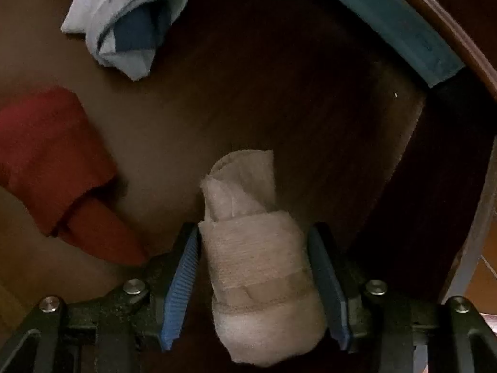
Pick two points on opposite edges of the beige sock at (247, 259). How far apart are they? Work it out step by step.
Actual span ~ 3.6 cm
Edge pixels: (209, 269), (305, 245)
Span in pixels = sqrt((305 - 209)**2 + (269 - 245)**2) = 99 px
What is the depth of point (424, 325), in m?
0.06
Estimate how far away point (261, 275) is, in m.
0.10
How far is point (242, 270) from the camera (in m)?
0.10
